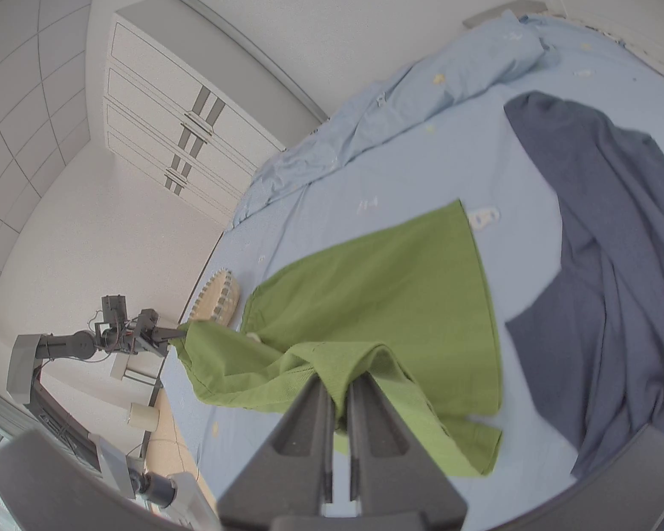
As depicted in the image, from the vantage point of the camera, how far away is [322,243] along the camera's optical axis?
1.557 ft

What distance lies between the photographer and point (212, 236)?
2.47 meters

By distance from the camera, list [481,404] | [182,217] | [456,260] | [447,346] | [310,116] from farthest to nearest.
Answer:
[182,217]
[310,116]
[456,260]
[447,346]
[481,404]

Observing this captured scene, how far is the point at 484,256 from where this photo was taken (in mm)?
227

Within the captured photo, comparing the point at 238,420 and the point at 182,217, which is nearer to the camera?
the point at 238,420

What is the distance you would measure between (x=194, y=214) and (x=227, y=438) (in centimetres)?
256.5

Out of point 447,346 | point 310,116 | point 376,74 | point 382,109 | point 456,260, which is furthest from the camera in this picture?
point 310,116

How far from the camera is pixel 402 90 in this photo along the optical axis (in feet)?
1.55

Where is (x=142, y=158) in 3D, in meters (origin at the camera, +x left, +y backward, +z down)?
(1.818, -1.574, -1.008)

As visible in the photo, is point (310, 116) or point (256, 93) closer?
point (256, 93)

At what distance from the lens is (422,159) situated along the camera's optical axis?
15.11 inches

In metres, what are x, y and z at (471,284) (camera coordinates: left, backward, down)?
(-0.156, -0.221, 0.021)

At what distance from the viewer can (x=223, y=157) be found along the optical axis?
143.3cm

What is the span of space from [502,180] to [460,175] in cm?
6.9

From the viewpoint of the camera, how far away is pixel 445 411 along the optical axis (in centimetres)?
17.2

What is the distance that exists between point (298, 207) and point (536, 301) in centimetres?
62.9

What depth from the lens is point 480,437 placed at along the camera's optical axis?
0.14m

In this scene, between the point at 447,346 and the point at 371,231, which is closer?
the point at 447,346

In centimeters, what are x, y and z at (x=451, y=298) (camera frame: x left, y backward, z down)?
(-13.5, -23.0, 3.8)

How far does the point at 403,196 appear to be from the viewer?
37.2cm

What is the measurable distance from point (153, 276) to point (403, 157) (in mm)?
2958

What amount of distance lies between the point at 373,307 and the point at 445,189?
215mm

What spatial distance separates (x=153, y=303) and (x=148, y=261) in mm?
552
